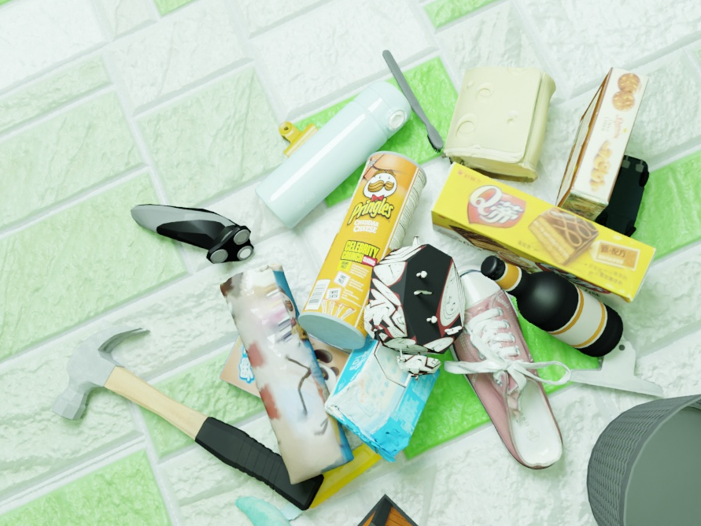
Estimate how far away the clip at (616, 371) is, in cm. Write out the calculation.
Opposite edges: (571, 373), (663, 390)
True span parallel to the image plane ≈ 10.6 cm
Span in pixels = √((663 - 571)² + (390 - 373)²) = 94 px
Focal length ≈ 720 px
Distance = focal length × true span / span in pixels = 720 × 10.6 / 94 = 81.2 cm
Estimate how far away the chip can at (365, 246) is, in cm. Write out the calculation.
Opposite edges: (402, 155), (326, 343)
True span parallel to the image plane ≈ 22.5 cm
Span in pixels = √((402 - 326)² + (343 - 155)²) = 203 px
Distance = focal length × true span / span in pixels = 720 × 22.5 / 203 = 79.8 cm
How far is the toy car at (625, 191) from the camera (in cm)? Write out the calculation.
Opposite edges: (644, 161), (613, 230)
True span parallel to the image plane ≈ 8.8 cm
Span in pixels = √((644 - 613)² + (230 - 161)²) = 76 px
Distance = focal length × true span / span in pixels = 720 × 8.8 / 76 = 83.4 cm
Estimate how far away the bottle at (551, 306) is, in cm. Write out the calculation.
Opposite edges: (482, 262), (619, 342)
True span parallel to the image plane ≈ 16.7 cm
Span in pixels = √((619 - 482)² + (342 - 262)²) = 159 px
Distance = focal length × true span / span in pixels = 720 × 16.7 / 159 = 75.6 cm
